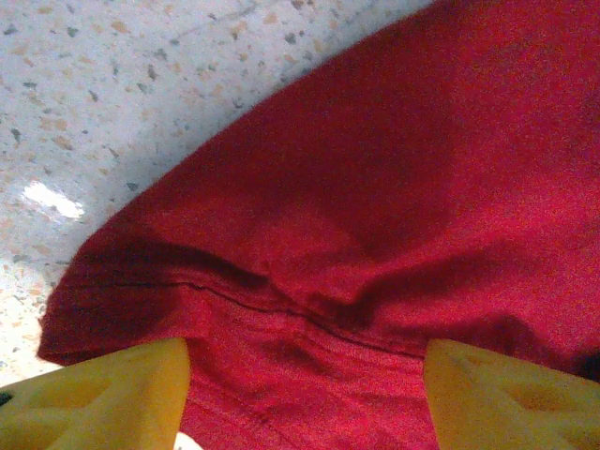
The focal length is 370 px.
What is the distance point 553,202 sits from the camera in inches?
4.76

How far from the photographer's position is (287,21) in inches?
3.65

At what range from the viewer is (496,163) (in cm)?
11.2

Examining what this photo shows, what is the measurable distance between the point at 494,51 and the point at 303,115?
56mm

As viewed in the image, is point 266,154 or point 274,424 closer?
point 266,154

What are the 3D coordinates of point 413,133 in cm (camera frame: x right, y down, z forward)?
(3.3, -2.6, 10.4)

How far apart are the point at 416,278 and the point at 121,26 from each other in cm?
10.9

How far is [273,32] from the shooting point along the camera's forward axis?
93mm

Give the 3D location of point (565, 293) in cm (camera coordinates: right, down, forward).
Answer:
(10.3, 2.7, 14.0)

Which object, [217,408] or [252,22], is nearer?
[252,22]

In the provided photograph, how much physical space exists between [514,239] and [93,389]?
128 mm

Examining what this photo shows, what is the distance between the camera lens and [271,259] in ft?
0.36

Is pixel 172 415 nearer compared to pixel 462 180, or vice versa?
pixel 172 415

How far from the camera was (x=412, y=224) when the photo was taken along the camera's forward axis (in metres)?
0.11

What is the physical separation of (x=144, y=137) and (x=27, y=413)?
6.4 centimetres

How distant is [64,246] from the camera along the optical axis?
99mm

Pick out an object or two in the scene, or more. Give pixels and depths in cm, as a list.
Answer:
- t-shirt (375, 187): 10.7 cm

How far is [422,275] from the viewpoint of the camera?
0.395ft
